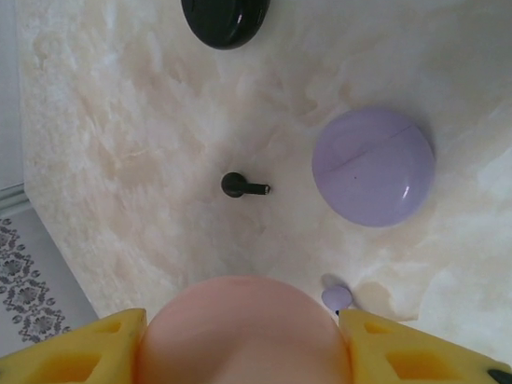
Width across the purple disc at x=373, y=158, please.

Around 4.7 cm, I'd say.

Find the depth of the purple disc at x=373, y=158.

About 13.7 cm from the camera.

